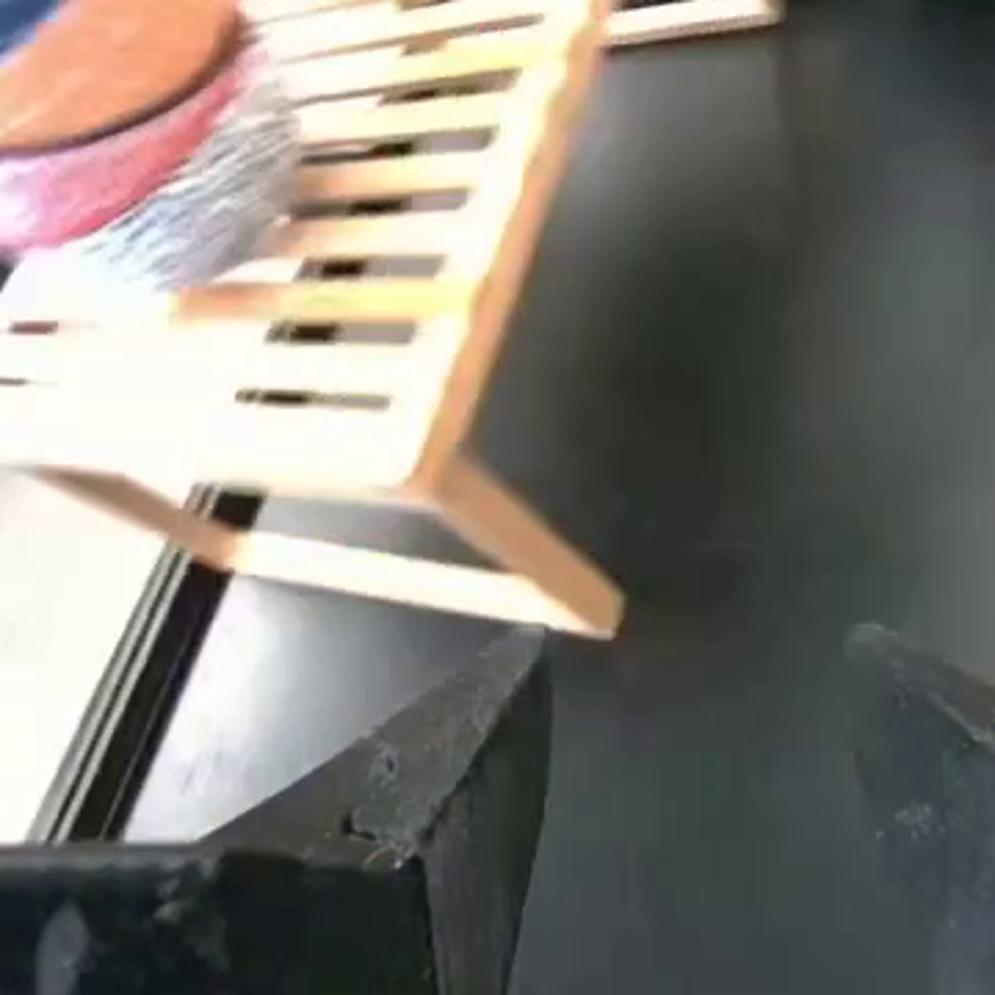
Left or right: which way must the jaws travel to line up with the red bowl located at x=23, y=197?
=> left
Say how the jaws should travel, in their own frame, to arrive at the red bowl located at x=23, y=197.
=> left: 7.3 in, up: 2.1 in, forward: 6.9 in
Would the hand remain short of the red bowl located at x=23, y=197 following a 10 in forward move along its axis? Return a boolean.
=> false
